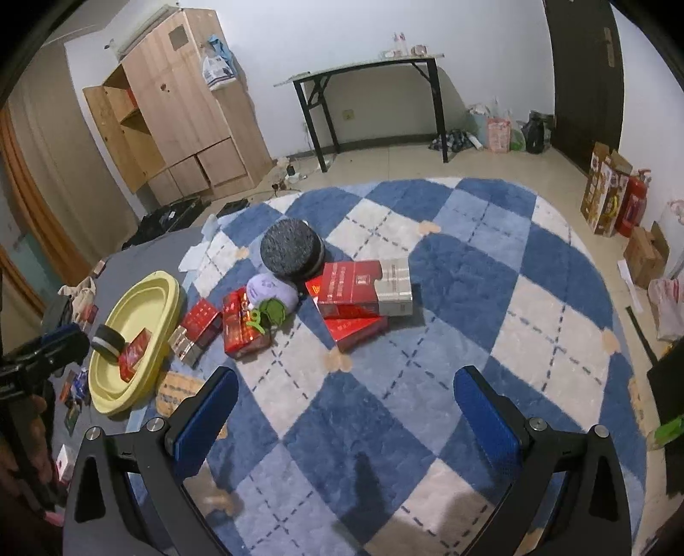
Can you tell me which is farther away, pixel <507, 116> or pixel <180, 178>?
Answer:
Pixel <180, 178>, by depth.
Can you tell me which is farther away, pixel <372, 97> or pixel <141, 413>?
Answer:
Pixel <372, 97>, by depth.
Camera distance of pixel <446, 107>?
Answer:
Looks like 1.56m.
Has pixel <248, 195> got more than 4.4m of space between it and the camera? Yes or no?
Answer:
no
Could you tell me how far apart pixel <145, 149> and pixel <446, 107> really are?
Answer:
Close to 2.56m.
